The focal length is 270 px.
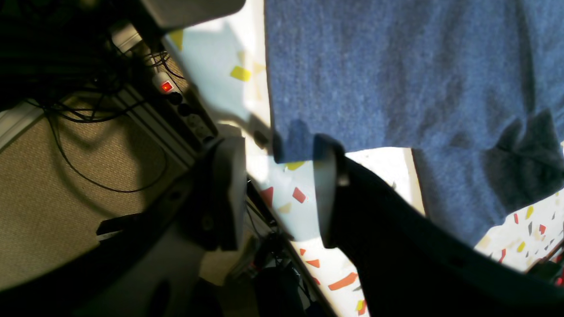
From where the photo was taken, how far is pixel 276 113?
0.128 metres

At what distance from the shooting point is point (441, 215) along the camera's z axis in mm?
187

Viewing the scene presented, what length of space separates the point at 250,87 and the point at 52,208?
94.1cm

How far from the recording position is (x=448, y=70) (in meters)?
0.146

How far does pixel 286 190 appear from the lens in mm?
148

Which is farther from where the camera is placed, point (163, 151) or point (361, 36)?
point (163, 151)

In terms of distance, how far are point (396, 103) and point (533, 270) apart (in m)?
0.285

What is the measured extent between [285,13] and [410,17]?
2.51 inches

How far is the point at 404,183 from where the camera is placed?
18.0 centimetres

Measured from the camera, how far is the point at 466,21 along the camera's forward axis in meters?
0.138

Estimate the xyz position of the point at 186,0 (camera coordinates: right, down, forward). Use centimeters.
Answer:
(-3.7, -6.2, 10.3)

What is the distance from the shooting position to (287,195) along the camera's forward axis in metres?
0.149

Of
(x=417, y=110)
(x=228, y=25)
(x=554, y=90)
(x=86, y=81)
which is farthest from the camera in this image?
(x=86, y=81)

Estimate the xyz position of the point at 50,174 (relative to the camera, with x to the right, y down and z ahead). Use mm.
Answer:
(-660, 45, 741)

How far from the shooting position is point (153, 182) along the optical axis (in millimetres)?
853

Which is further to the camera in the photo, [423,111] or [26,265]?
[26,265]

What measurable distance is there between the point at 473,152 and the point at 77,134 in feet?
2.954

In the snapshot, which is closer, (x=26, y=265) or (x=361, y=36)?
(x=361, y=36)

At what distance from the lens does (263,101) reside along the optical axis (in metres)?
0.128

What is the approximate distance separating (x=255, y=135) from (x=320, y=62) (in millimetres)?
47

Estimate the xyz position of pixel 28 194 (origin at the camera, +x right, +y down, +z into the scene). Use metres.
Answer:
(-0.720, 0.101, 0.734)

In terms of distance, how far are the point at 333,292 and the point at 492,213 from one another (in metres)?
0.128

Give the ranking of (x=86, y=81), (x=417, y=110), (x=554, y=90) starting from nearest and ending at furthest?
(x=417, y=110), (x=554, y=90), (x=86, y=81)
